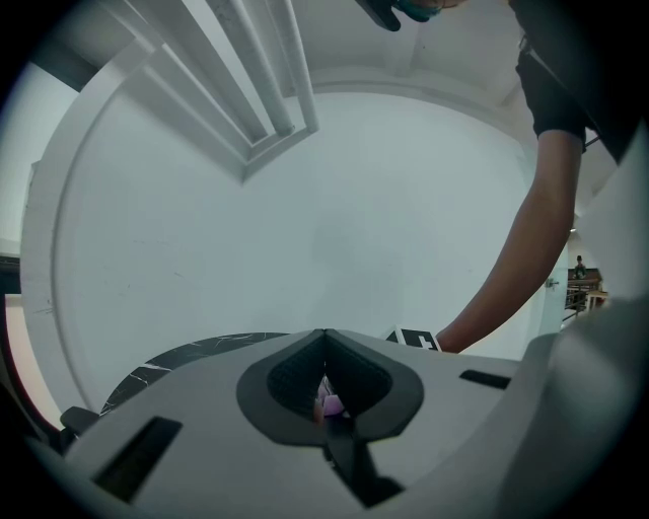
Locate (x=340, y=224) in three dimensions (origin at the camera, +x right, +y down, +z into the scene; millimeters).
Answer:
(89, -182, 813)

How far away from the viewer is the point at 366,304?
2.544ft

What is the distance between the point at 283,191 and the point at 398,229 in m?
0.697

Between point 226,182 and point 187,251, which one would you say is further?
point 226,182

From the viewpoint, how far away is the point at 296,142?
877 millimetres

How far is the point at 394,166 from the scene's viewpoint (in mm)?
769

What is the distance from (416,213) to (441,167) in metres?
0.383

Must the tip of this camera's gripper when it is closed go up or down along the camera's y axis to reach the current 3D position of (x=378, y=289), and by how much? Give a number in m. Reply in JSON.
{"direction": "down", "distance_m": 0.111}

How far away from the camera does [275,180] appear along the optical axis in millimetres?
888

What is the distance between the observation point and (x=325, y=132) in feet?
2.779

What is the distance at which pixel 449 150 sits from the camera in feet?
2.343

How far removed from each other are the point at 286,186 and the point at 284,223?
238 mm

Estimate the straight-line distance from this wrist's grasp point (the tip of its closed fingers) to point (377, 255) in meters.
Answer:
0.723

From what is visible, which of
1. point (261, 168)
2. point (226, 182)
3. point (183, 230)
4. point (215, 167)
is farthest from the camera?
point (261, 168)

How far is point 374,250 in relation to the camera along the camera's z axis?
0.778 metres

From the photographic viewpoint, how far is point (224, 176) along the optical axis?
2.509 ft

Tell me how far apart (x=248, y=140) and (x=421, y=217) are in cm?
123.7

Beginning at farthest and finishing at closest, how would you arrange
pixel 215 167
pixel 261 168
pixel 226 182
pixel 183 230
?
1. pixel 261 168
2. pixel 226 182
3. pixel 215 167
4. pixel 183 230

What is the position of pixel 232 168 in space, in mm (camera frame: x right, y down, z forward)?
(-579, -571, 810)

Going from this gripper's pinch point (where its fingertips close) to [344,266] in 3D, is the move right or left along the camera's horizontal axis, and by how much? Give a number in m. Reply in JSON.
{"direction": "right", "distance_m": 0.101}

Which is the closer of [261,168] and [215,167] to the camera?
[215,167]

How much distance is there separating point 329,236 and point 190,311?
0.841m

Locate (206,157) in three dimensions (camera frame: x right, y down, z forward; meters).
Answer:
(-0.606, -0.521, 0.591)

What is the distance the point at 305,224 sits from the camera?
84.4cm

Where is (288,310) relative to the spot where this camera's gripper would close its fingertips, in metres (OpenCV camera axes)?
(-0.210, 0.249, 0.731)

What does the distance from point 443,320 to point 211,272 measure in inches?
53.87
